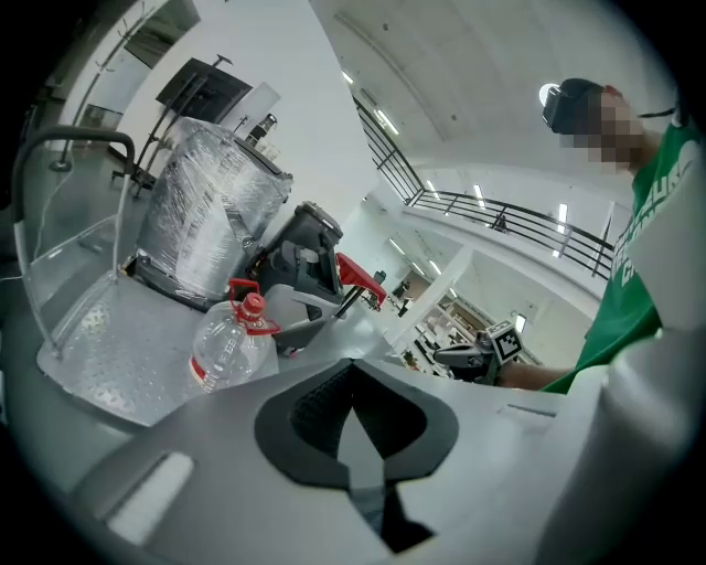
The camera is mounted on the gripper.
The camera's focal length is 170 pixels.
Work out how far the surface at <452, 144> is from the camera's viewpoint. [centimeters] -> 417.1
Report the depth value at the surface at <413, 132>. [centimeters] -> 498.6
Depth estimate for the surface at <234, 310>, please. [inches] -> 16.8
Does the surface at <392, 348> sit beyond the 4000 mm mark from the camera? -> no
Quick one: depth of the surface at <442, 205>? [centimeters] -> 389.9
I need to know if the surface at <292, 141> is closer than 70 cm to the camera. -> no
